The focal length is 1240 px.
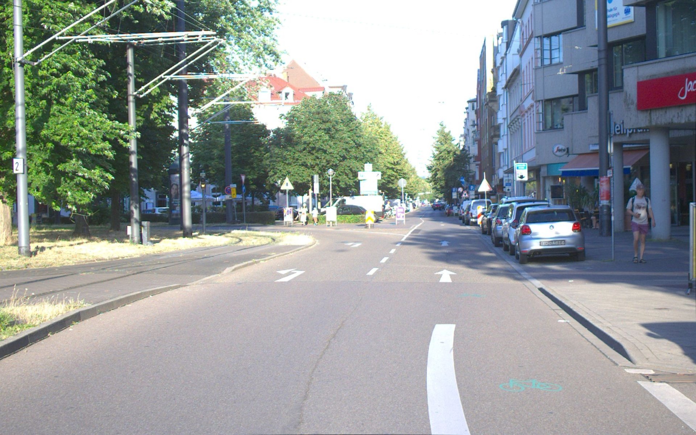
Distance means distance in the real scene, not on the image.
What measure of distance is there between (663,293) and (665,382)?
946 centimetres

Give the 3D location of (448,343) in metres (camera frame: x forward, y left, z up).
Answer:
(13.71, -1.14, -1.43)

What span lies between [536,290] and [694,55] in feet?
58.2

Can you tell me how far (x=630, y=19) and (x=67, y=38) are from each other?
79.5 ft

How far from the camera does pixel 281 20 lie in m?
74.6

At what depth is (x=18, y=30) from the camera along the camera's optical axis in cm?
3545

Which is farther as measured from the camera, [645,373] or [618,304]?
[618,304]

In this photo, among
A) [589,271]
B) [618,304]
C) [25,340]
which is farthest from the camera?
[589,271]

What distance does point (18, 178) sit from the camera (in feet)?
122

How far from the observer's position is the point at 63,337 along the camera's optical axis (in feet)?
46.6

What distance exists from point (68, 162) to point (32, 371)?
85.2 ft

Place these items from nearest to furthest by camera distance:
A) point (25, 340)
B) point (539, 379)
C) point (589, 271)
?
point (539, 379) < point (25, 340) < point (589, 271)

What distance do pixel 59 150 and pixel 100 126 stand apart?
6.31 feet

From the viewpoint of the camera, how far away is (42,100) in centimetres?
3496

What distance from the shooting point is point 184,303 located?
63.9 ft

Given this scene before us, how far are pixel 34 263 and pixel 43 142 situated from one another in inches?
277

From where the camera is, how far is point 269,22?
74.8 metres

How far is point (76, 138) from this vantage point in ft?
114

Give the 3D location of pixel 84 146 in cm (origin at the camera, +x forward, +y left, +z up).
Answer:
(3575, 753, 190)

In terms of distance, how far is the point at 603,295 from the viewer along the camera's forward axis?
1976 centimetres

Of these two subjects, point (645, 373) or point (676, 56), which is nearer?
point (645, 373)

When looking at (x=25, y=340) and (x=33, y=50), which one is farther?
(x=33, y=50)

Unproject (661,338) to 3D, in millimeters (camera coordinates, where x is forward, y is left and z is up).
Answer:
(13394, -3409, -1340)
